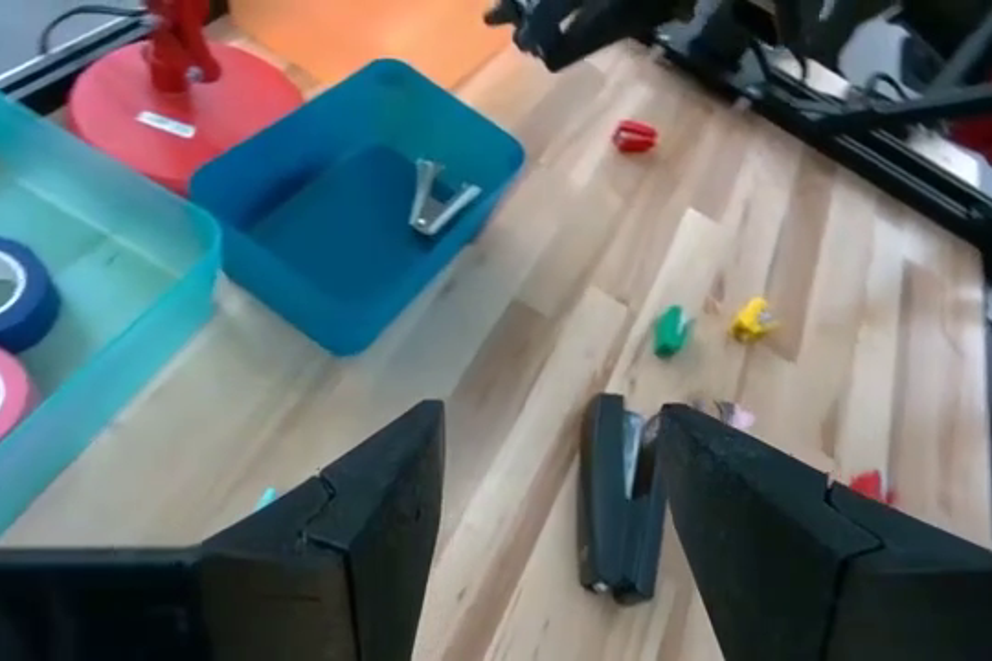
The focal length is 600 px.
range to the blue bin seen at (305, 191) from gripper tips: 36 centimetres
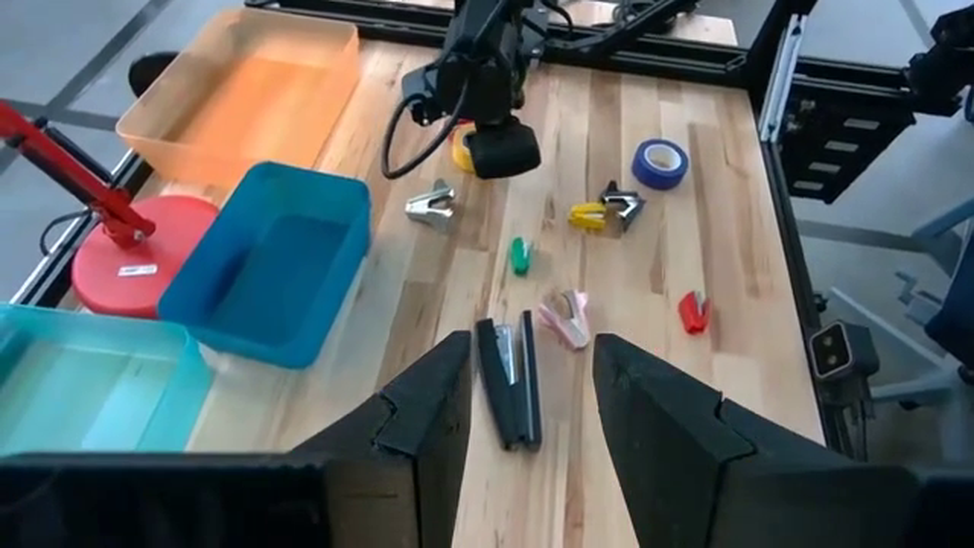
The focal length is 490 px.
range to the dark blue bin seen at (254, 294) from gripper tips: 45 centimetres
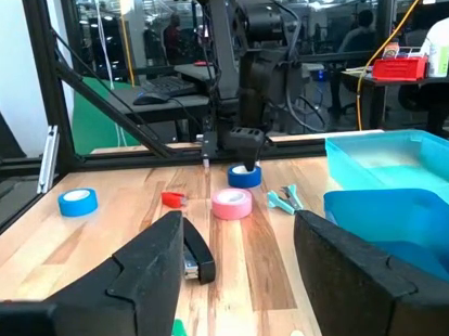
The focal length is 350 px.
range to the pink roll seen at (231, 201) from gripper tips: 44 centimetres
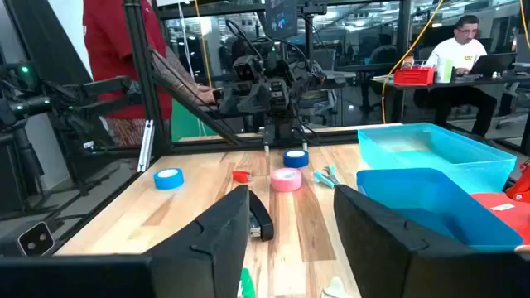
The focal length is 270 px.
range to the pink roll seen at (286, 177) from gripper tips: 43 centimetres
